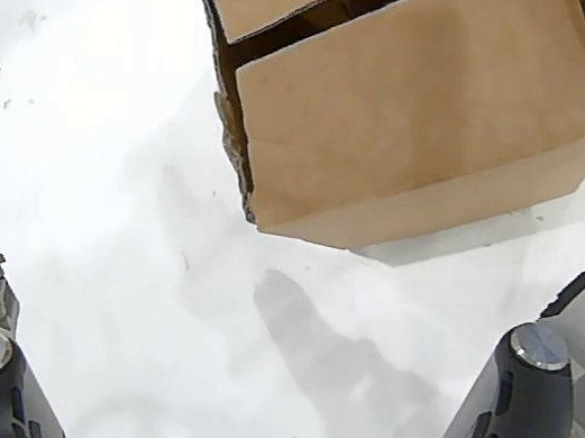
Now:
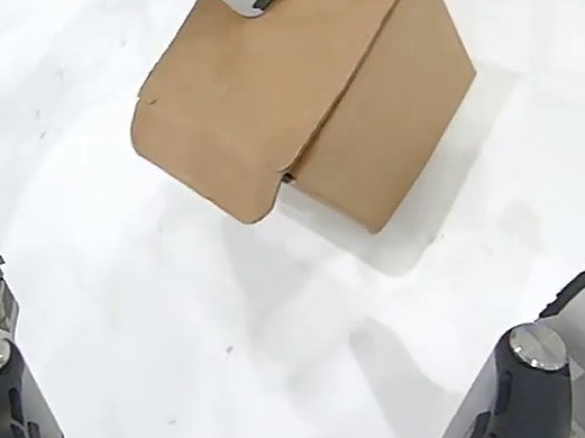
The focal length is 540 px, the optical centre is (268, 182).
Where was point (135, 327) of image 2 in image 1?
[147, 381]
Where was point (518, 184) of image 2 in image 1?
out of view
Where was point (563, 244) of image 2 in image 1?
out of view
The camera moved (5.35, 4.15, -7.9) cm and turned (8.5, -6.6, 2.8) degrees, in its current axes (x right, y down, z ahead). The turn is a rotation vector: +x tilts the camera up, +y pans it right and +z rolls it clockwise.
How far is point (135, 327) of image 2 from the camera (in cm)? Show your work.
Same point in image 1: (147, 381)
Lens distortion: small
Without the rotation = (147, 381) rotated by (-8.5, 6.6, -2.8) degrees = (217, 478)
Disparity in y = 478 - 327 = 151 px
Pixels from centre = 478 - 182 = 296 px
Depth = (focal length · move down - pixels from centre · move ahead) / disparity = (540 · 4.15 - 296 · (-7.9)) / 151 = (2241 - (-2338.4)) / 151 = 4579.4 / 151 = 30.3 cm
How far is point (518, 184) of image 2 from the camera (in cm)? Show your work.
Same point in image 1: out of view, so can't triangulate
Depth by eye ≈ 21.0 cm
